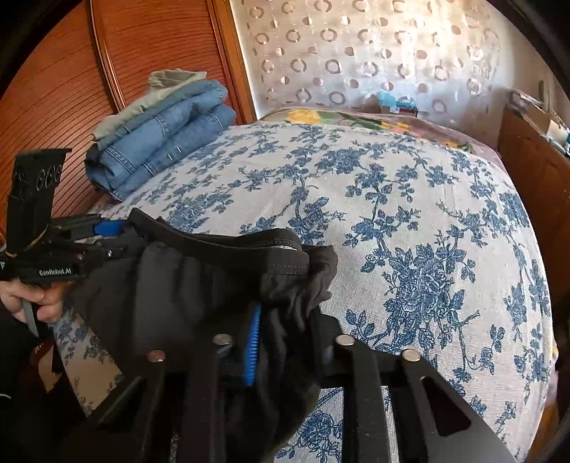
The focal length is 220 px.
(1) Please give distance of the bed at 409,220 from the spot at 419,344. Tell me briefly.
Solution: Roughly 10.3 cm.
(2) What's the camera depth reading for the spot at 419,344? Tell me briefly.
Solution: About 10.1 cm.
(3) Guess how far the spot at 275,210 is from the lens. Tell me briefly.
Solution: 19.7 cm or so.
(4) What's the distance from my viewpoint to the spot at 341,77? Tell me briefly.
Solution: Its depth is about 148.0 cm.
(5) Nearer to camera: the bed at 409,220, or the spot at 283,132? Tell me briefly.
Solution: It's the bed at 409,220.
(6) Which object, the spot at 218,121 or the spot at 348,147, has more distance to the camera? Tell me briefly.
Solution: The spot at 218,121, by depth.
